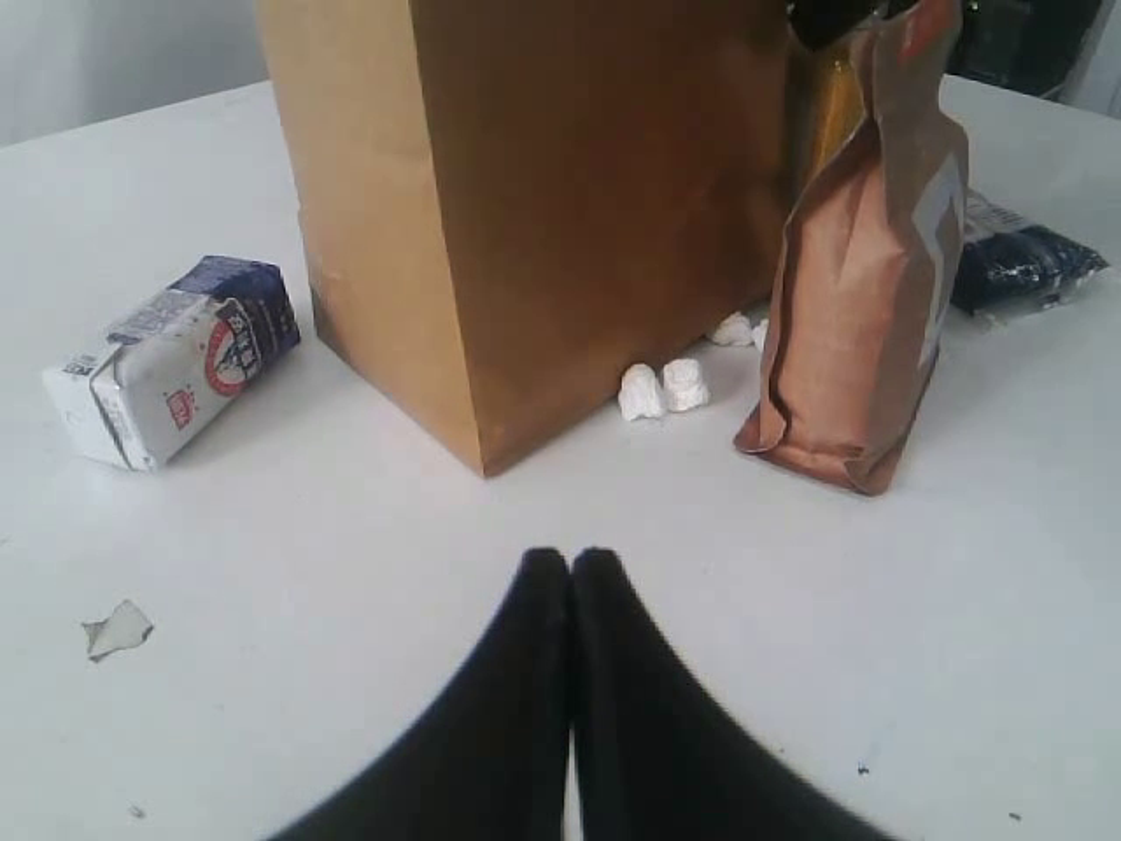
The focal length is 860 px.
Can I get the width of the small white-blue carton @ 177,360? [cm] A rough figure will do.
Approximately 6cm
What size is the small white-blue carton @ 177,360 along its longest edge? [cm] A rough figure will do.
Approximately 11cm
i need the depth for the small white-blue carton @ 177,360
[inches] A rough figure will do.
Approximately 14in
